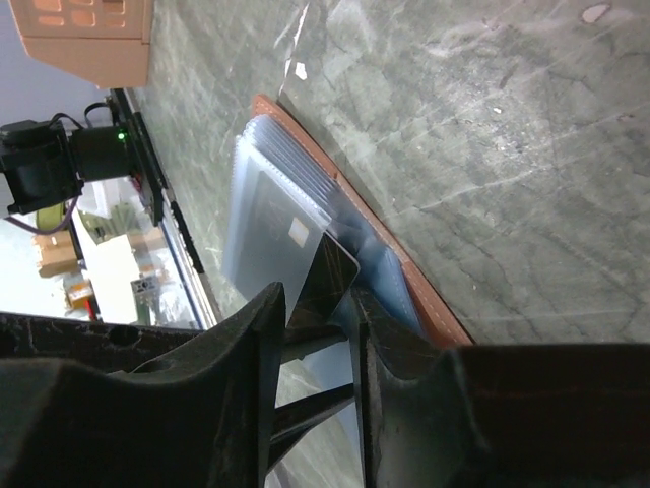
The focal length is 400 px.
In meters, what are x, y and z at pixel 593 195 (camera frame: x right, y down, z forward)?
(0.052, -0.009, 0.079)

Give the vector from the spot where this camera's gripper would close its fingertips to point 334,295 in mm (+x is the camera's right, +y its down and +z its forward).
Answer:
(4, 4, 6)

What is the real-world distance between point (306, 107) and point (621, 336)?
0.416ft

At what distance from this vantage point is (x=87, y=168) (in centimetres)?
45.2

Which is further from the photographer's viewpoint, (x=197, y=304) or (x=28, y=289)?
(x=28, y=289)

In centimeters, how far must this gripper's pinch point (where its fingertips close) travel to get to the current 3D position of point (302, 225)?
2.6

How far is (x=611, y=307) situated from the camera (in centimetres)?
8.1

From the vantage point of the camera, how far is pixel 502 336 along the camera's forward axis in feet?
0.347

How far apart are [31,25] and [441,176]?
32.6 centimetres

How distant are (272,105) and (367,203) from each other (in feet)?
0.234

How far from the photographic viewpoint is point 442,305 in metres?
0.119

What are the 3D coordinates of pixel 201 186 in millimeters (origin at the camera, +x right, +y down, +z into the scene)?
(-102, -42, 310)

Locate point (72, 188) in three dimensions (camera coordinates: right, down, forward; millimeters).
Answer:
(-294, -59, 447)

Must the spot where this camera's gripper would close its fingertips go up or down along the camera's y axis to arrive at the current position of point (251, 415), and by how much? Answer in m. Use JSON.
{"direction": "down", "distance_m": 0.018}

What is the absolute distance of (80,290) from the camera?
106.66 inches

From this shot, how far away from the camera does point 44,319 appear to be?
0.121 metres

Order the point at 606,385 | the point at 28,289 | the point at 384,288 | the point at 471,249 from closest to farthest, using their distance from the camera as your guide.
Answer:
1. the point at 606,385
2. the point at 471,249
3. the point at 384,288
4. the point at 28,289

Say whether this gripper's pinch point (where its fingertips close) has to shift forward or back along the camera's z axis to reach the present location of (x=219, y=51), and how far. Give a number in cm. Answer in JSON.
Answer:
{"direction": "forward", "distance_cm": 6.7}

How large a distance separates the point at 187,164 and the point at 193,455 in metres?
0.307

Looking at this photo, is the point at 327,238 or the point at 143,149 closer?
the point at 327,238

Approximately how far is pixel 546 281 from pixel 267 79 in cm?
14.3

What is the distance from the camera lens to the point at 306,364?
0.704 feet

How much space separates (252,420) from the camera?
8.0cm

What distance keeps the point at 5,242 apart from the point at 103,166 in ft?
9.827

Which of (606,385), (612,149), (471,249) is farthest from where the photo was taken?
(471,249)

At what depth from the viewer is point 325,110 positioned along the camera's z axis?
148 mm

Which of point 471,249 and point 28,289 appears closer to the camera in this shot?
point 471,249
